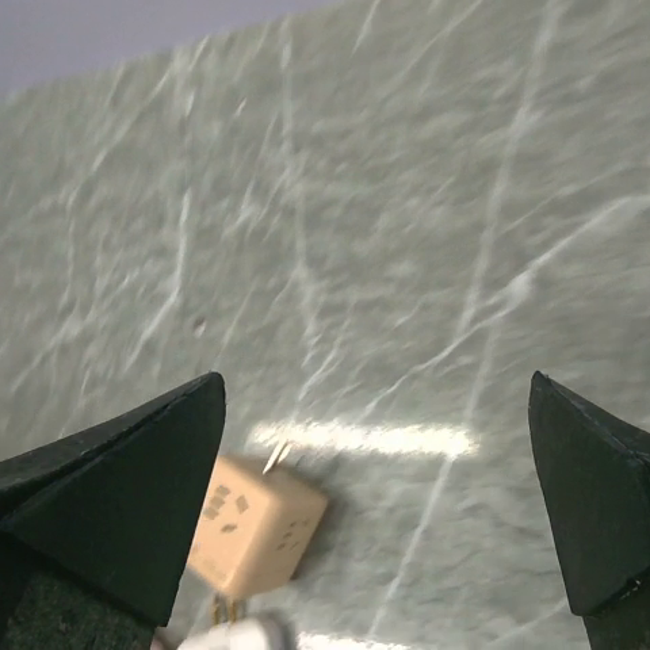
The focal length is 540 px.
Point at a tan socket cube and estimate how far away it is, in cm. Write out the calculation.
Position in the image: (260, 520)
Edge pixels: (233, 597), (276, 466)
Size in pixels = sqrt((276 - 233)^2 + (597 - 466)^2) = 138 px
Physical size: about 7.0 cm
Distance from the camera = focal length * physical size / size in pixels = 540 * 7.0 / 138 = 27.4 cm
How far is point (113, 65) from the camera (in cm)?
53.7
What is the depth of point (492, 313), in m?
0.319
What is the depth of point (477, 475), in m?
0.295
